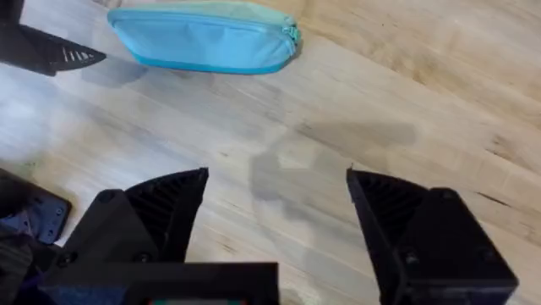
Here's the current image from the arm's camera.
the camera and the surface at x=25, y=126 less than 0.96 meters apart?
yep
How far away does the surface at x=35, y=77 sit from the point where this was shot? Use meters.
0.464
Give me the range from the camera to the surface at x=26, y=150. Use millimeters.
471
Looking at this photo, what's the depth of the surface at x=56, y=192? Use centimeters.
47.3
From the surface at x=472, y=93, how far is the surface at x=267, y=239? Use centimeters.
35.7
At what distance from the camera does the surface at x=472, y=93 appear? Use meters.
0.431
